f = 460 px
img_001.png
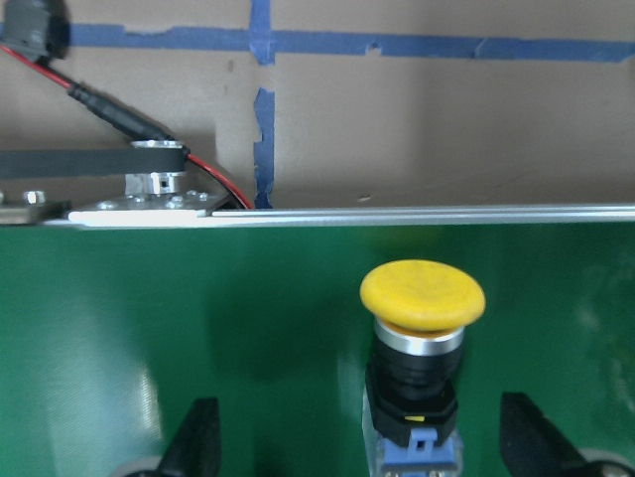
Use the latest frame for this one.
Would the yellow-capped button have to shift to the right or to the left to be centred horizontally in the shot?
left
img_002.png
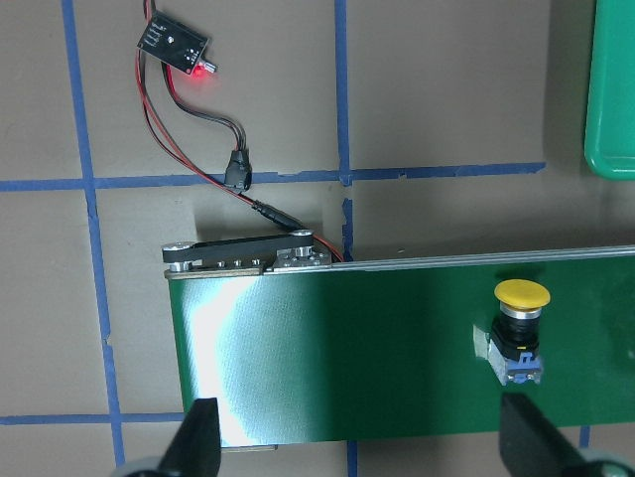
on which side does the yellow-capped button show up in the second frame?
right
